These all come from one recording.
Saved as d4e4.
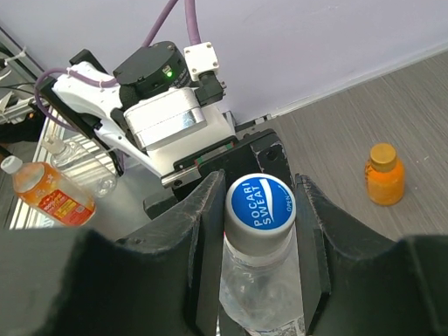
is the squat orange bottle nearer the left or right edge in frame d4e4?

Right.

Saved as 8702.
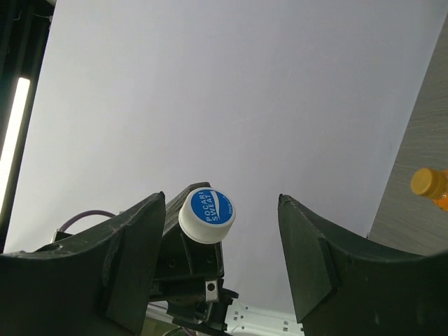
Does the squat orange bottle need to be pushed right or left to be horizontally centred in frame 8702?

Left.

